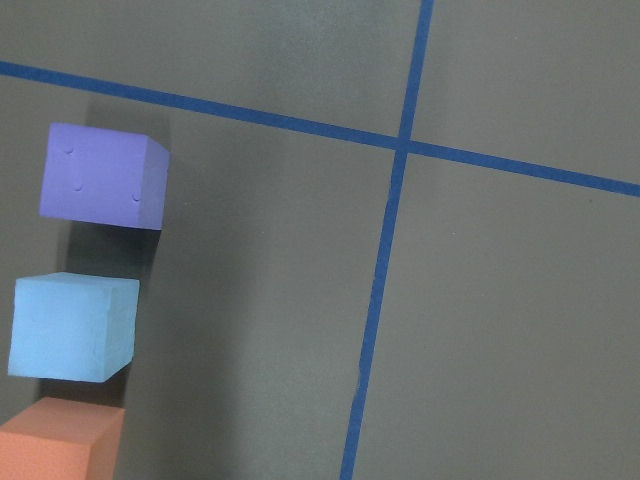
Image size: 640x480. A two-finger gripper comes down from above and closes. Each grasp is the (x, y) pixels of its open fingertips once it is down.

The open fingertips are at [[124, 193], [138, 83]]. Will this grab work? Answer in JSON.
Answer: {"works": false, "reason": "finger_hits_object"}

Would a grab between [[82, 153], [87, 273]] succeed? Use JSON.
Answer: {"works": false, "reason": "finger_hits_object"}

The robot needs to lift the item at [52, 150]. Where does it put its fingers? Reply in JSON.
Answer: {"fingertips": [[112, 238], [113, 123]]}

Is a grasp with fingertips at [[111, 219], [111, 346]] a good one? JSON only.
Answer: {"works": false, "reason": "finger_hits_object"}

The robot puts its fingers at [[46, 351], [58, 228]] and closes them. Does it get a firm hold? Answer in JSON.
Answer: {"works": false, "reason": "finger_hits_object"}

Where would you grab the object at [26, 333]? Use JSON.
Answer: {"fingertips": [[71, 261], [102, 383]]}

